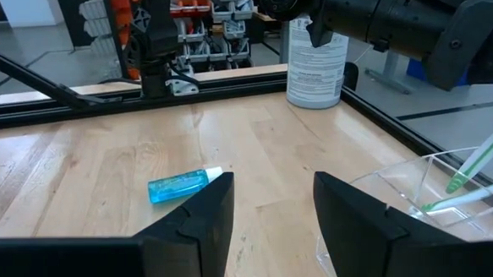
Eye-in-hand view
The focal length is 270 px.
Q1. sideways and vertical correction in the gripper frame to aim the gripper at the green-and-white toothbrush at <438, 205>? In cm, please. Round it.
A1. Right by 20 cm and down by 12 cm.

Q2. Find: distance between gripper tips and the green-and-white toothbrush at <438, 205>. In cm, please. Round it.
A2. ~28 cm.

